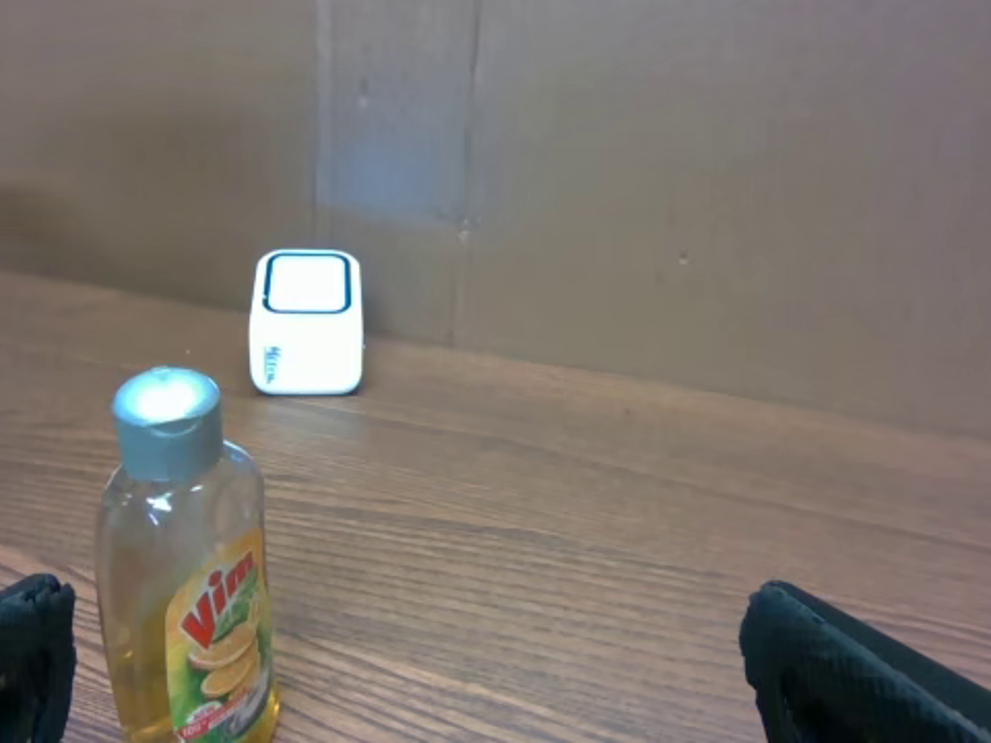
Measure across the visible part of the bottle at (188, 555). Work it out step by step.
True size ≈ 5.3 cm
Endpoints: (97, 562), (262, 550)
Apparent size = √((262 - 97)² + (562 - 550)²) = 165 px
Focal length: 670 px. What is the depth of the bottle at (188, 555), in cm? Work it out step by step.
Depth = focal length · true size / apparent size = 670 · 5.3 / 165 = 21.5 cm
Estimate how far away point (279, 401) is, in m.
0.539
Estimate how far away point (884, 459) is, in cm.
50.9
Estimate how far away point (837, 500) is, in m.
0.456
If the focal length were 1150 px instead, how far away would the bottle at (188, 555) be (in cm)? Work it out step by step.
Depth = focal length · true size / apparent size = 1150 · 5.3 / 165 = 36.9 cm
